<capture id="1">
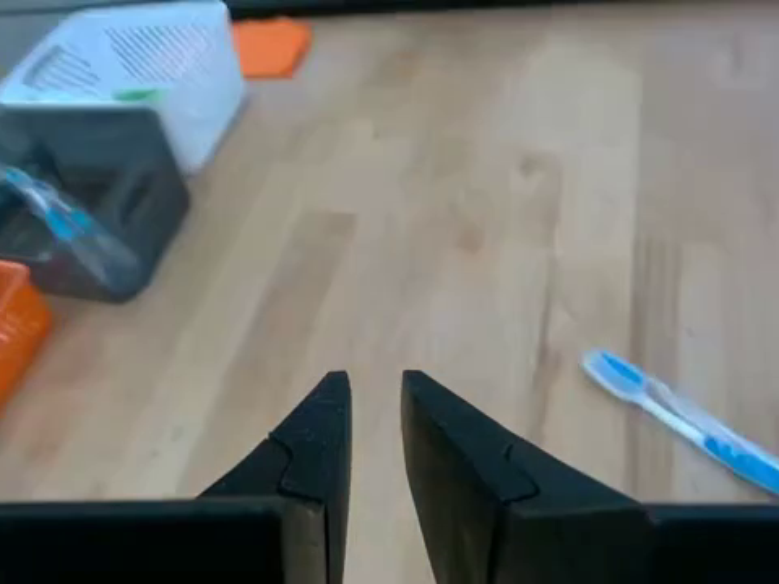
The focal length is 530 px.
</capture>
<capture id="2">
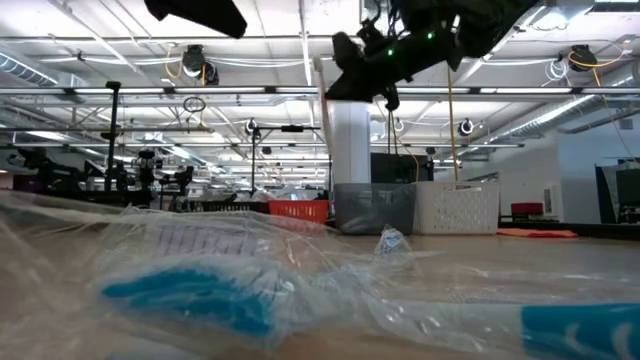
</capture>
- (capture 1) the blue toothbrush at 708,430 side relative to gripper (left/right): right
